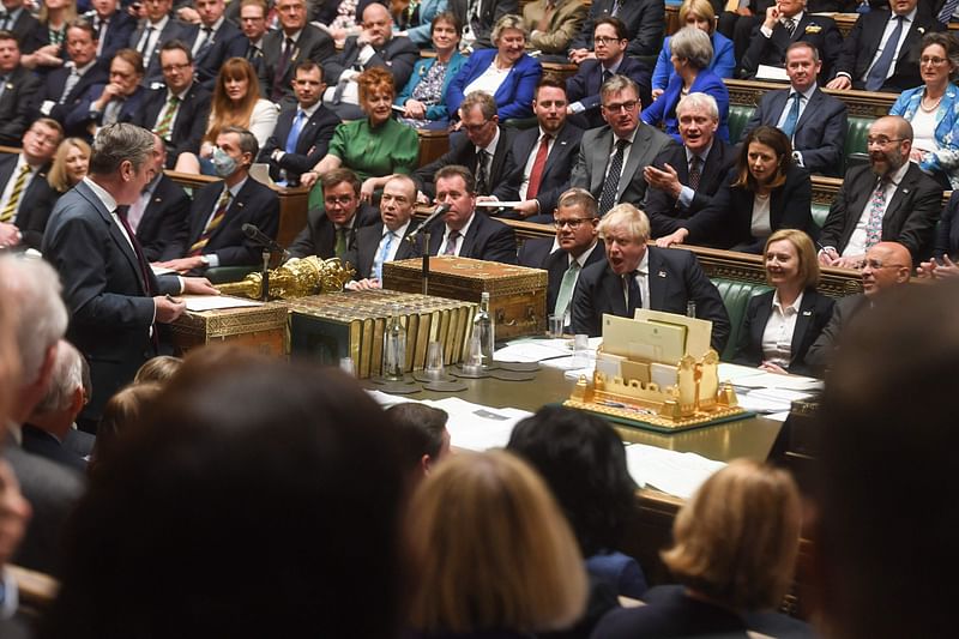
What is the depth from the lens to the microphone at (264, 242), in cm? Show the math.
Edges: (245, 223), (282, 261)
True size parallel to the image plane ≈ 19.6 cm
Apparent size = √((282 - 245)² + (261 - 223)²) = 53 px
Focal length ≈ 2470 px
Distance = focal length × true size / apparent size = 2470 × 19.6 / 53 = 913.4 cm
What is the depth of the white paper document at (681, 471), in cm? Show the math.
Edges: (626, 446), (714, 472)
True size parallel to the image plane ≈ 24.6 cm
Apparent size = √((714 - 626)² + (472 - 446)²) = 92 px
Distance = focal length × true size / apparent size = 2470 × 24.6 / 92 = 660.5 cm
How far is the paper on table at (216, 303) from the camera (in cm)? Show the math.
Edges: (184, 304), (262, 302)
True size parallel to the image plane ≈ 27.9 cm
Apparent size = √((262 - 184)² + (304 - 302)²) = 78 px
Distance = focal length × true size / apparent size = 2470 × 27.9 / 78 = 883.5 cm
